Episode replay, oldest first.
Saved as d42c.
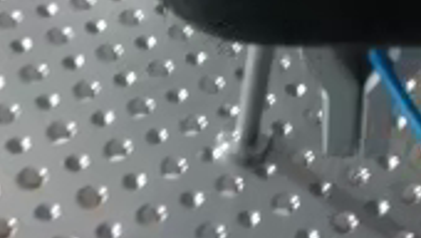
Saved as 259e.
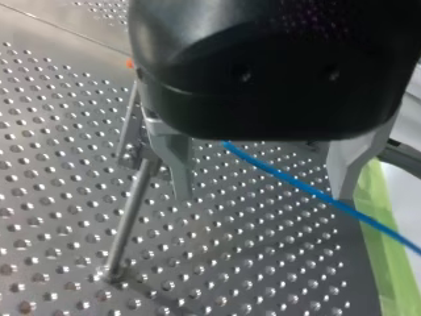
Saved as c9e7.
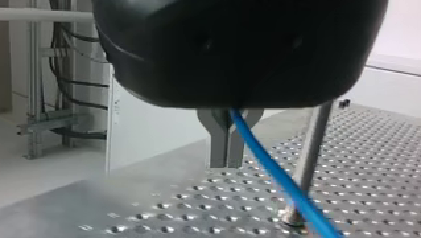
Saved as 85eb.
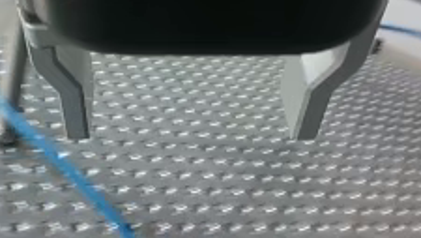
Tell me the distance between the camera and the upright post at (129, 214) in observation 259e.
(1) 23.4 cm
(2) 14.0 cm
1
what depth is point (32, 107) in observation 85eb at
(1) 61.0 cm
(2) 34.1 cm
2
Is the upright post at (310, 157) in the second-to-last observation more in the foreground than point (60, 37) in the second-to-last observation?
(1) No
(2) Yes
2
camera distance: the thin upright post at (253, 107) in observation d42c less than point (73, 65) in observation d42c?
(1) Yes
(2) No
1
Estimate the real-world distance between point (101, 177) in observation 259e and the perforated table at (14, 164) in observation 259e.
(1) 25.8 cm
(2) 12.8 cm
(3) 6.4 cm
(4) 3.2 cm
3
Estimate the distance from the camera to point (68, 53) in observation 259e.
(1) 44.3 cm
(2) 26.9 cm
1
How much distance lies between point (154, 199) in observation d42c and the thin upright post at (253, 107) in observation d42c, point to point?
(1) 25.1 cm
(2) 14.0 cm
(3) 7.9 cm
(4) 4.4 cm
4
